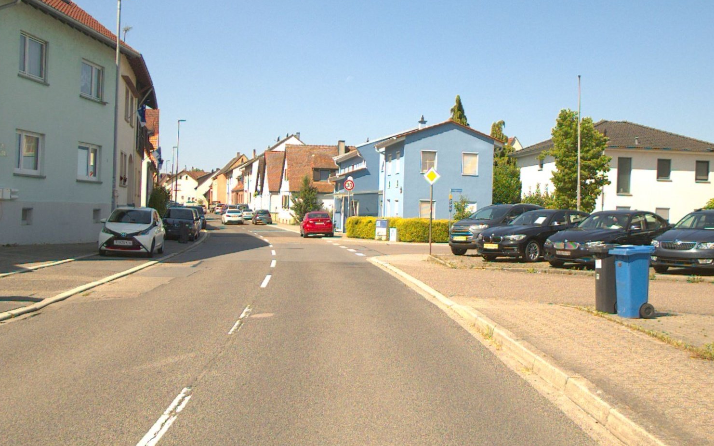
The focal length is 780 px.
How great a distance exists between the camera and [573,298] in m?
13.0

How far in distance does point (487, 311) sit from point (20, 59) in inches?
728

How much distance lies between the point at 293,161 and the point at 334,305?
66.8m

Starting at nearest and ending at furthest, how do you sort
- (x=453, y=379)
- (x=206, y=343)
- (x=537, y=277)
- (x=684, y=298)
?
1. (x=453, y=379)
2. (x=206, y=343)
3. (x=684, y=298)
4. (x=537, y=277)

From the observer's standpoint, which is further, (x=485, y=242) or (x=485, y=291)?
(x=485, y=242)

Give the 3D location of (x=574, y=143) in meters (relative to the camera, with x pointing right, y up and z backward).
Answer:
(8.93, 3.12, -31.87)

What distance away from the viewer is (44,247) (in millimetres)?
23911

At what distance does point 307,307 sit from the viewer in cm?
1224

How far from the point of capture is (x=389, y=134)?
183 ft

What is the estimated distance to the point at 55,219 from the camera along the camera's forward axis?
26.0 m

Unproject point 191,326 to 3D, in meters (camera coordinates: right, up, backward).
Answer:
(-2.20, -1.31, -10.40)

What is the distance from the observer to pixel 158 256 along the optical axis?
2436 centimetres

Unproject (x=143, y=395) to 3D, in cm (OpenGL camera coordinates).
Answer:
(-177, -137, -648)

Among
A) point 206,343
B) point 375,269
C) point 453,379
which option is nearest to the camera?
point 453,379

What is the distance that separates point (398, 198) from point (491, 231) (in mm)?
25032

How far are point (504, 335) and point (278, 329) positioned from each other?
2.89 meters

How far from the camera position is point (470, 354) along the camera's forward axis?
8373 millimetres

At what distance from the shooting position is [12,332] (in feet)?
32.5

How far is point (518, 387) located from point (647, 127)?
156 feet

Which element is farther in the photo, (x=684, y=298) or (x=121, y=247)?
(x=121, y=247)

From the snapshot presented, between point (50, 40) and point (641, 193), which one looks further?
point (641, 193)

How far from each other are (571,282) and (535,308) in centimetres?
508

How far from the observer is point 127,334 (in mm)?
9685
